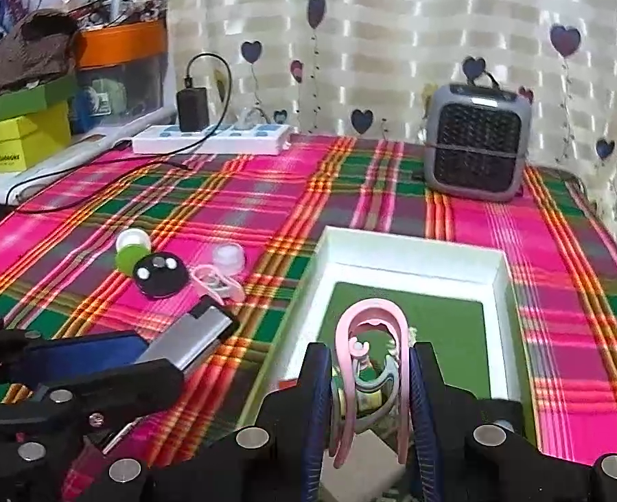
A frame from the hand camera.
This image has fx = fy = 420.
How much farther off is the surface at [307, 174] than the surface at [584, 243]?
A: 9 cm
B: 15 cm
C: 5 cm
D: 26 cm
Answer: B
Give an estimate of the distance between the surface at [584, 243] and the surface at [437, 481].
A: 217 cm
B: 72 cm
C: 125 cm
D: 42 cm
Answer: D
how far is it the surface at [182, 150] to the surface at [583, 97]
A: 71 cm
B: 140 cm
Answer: A
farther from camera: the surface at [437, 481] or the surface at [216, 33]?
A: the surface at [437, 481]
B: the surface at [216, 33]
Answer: B
